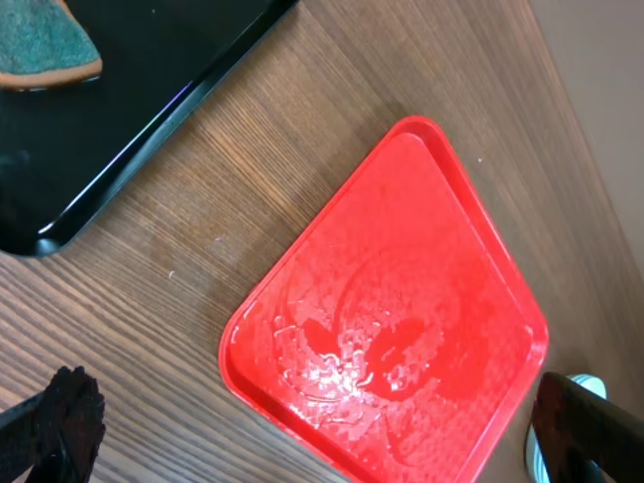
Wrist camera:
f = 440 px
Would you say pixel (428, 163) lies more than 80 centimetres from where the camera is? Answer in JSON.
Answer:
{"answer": false}
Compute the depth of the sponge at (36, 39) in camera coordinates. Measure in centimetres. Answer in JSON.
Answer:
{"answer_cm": 22}
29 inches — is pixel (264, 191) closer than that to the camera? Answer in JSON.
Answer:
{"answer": true}
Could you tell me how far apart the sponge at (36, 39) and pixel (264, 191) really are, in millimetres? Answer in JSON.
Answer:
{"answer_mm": 170}
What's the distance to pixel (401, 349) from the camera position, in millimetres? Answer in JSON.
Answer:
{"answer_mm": 446}
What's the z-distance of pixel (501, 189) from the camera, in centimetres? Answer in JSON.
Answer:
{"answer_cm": 50}
